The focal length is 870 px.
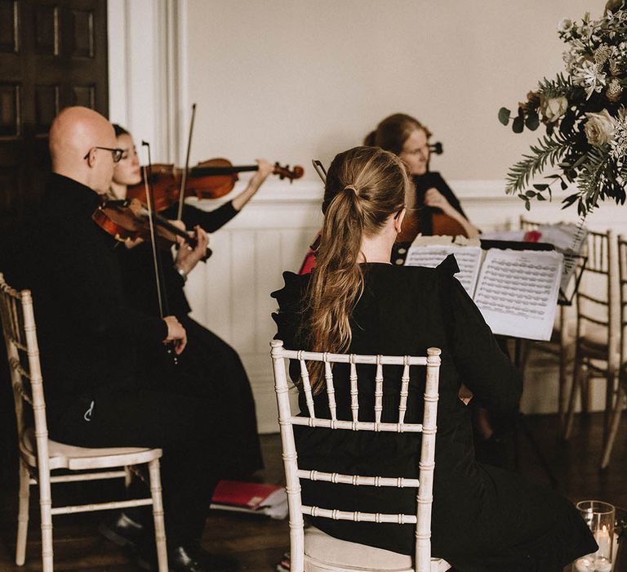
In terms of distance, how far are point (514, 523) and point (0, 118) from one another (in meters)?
2.68

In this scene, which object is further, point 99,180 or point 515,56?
point 515,56

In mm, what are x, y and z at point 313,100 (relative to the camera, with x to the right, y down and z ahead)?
(2, -837, 3938)

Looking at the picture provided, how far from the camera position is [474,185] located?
4.16 metres

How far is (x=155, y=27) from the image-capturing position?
373cm

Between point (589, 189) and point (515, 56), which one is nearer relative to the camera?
point (589, 189)

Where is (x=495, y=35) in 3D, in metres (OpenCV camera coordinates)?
(0.86, -1.18, 4.12)

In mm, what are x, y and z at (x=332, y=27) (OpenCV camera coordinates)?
(86, -1157, 3914)

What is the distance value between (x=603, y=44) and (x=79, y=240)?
4.68ft

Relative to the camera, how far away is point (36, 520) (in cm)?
304

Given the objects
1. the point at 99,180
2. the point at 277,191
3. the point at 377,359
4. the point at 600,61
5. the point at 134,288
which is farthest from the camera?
the point at 277,191

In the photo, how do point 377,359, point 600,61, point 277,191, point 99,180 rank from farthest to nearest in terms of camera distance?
1. point 277,191
2. point 99,180
3. point 600,61
4. point 377,359

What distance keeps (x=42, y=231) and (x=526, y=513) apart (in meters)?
1.44

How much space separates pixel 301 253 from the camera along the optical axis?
3990 millimetres

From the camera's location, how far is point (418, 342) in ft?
5.61

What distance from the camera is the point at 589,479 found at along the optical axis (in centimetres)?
344

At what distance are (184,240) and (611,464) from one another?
197cm

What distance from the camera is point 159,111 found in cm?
376

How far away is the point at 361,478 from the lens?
5.56 feet

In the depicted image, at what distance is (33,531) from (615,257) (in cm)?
241

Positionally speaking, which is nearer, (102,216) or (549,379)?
(102,216)

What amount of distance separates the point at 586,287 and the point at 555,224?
70 centimetres

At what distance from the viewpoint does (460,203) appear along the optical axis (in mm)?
4027
